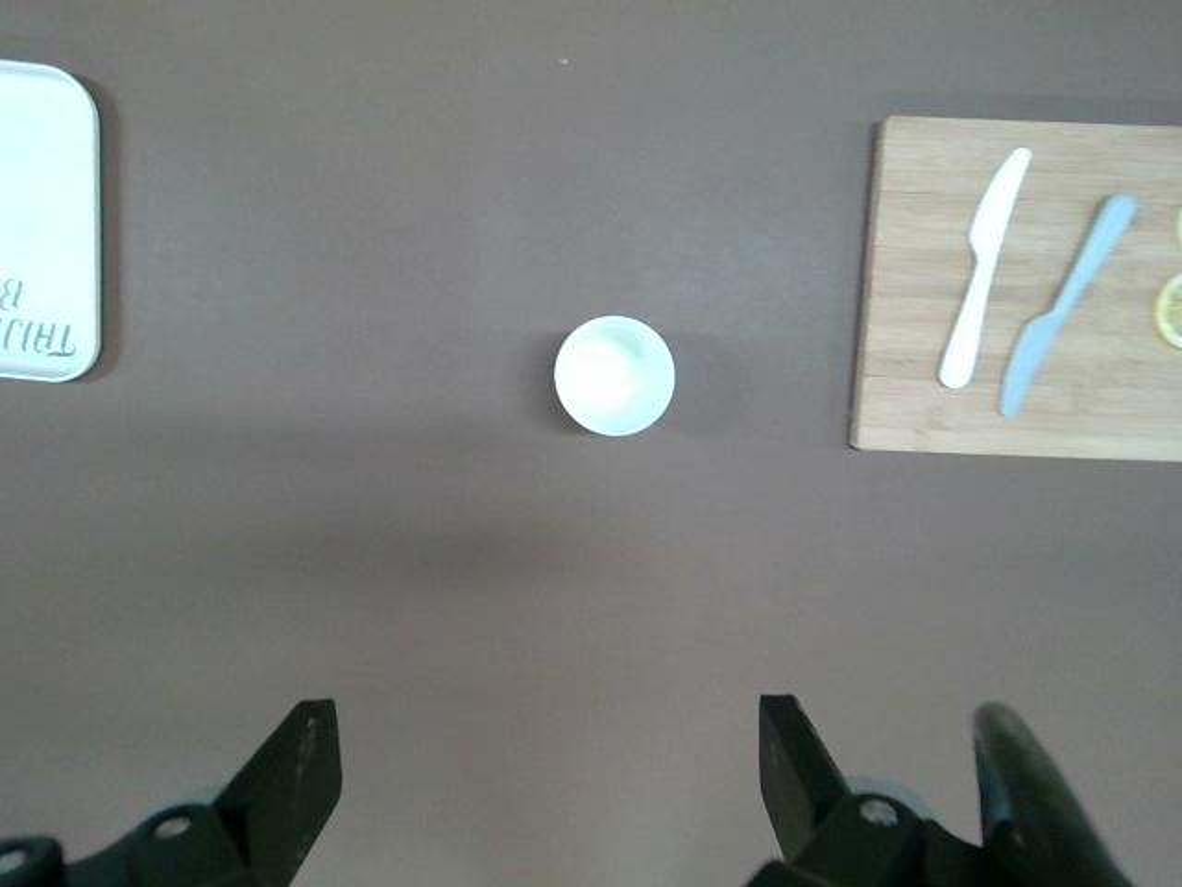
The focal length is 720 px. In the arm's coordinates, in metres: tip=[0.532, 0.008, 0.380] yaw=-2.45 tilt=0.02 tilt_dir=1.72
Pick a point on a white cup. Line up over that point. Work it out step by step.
White cup: pixel (614, 368)
Going straight down, the gripper lands at: (582, 456)
Error right in the picture ≈ 0.024 m
Error up in the picture ≈ 0.067 m
Picture right, in the arm's axes = (cos(yaw), sin(yaw)) = (cos(-2.45), sin(-2.45)) = (-0.770, -0.638)
Picture up, in the arm's axes = (-sin(yaw), cos(yaw)) = (0.638, -0.770)
Move = error right * picture right + error up * picture up = 0.024 * (-0.770, -0.638) + 0.067 * (0.638, -0.770) = (0.024, -0.067) m
Target = tip + move = (0.532, 0.008) + (0.024, -0.067) = (0.556, -0.059) m
Length of the move = sqrt(0.024^2 + (-0.067)^2) = 0.071 m
Lined up before moving (within 0.02 m)? 0.071 >= 0.02, so no
